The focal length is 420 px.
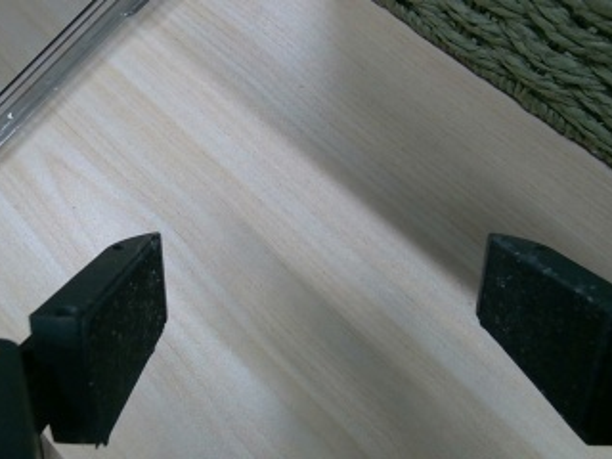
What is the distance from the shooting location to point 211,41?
157mm

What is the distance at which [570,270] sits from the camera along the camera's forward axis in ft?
0.251

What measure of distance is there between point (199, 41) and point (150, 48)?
0.020 meters

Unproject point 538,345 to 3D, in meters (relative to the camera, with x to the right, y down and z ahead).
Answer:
(0.043, 0.022, 0.080)

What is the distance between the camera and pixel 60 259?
0.146 meters

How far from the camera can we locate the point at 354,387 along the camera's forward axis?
0.131m

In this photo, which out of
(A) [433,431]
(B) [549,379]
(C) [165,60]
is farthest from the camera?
(C) [165,60]

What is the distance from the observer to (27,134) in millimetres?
156

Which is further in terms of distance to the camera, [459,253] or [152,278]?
[459,253]

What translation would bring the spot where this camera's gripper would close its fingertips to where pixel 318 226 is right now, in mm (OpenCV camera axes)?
(1, -7, 28)

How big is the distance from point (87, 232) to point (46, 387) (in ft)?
0.311

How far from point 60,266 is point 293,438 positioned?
0.100 meters

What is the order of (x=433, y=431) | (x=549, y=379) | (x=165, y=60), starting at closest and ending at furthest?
(x=549, y=379)
(x=433, y=431)
(x=165, y=60)

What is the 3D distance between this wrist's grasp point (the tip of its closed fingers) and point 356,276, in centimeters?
2.9

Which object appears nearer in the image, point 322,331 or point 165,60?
point 322,331

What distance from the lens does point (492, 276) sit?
9.3cm

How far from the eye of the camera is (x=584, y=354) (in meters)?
0.068

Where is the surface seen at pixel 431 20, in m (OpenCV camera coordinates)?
(0.042, -0.070, 0.140)

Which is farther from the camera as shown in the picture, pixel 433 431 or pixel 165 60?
pixel 165 60

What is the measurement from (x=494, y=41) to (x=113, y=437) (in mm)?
173

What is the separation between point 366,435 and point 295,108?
111 mm

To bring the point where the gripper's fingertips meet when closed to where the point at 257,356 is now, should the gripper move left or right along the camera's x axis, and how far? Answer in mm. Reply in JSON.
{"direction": "left", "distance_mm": 19}

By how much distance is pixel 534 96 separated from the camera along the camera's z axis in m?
0.135

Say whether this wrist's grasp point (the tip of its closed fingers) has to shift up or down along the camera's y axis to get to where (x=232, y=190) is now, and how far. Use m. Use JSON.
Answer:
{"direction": "up", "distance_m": 0.020}

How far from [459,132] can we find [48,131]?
152mm

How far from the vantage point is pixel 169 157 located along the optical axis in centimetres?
15.0

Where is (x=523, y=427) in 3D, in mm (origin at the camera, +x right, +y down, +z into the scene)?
(64, 59, 125)
